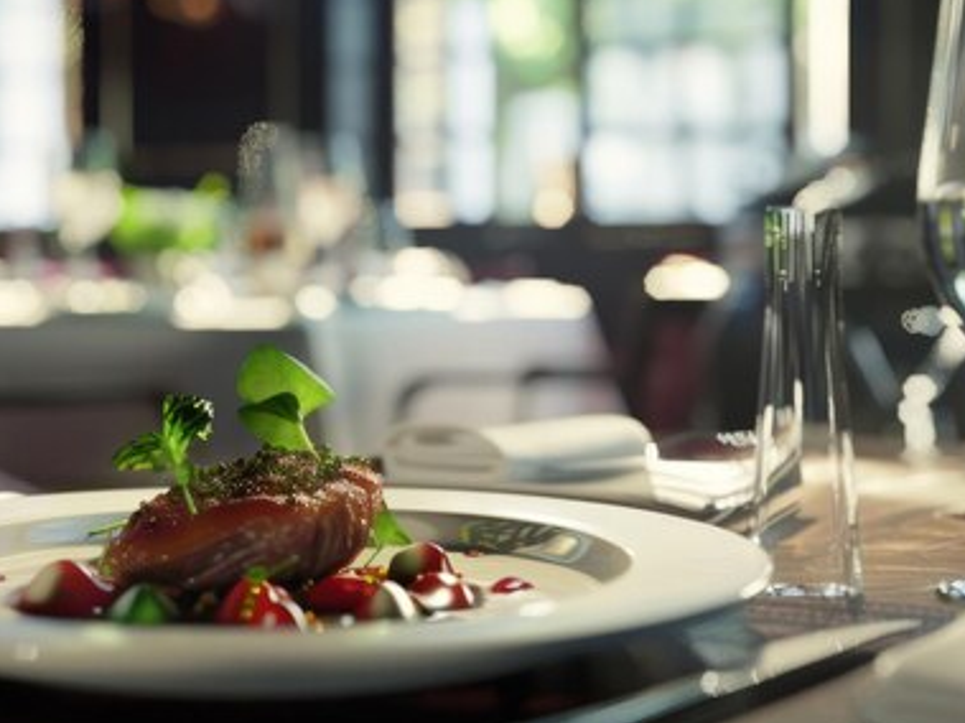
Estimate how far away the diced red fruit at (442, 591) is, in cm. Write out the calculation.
Opposite edges: (410, 595), (474, 589)
Physical size ≈ 2.5 cm
Size in pixels = √((474 − 410)² + (595 − 589)²) = 64 px
Focal length ≈ 1880 px
Depth = focal length × physical size / size in pixels = 1880 × 2.5 / 64 = 73.4 cm
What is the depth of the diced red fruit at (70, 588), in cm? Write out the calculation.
Opposite edges: (15, 596), (114, 596)
Physical size ≈ 3.7 cm
Size in pixels = 114 − 15 = 99 px
Depth = focal length × physical size / size in pixels = 1880 × 3.7 / 99 = 70.3 cm
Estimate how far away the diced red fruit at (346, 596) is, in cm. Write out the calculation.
Opposite edges: (302, 593), (374, 593)
Physical size ≈ 2.7 cm
Size in pixels = 374 − 302 = 72 px
Depth = focal length × physical size / size in pixels = 1880 × 2.7 / 72 = 70.5 cm
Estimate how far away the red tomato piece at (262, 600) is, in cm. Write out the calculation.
Opposite edges: (216, 612), (308, 619)
Physical size ≈ 3.1 cm
Size in pixels = √((308 − 216)² + (619 − 612)²) = 92 px
Depth = focal length × physical size / size in pixels = 1880 × 3.1 / 92 = 63.3 cm
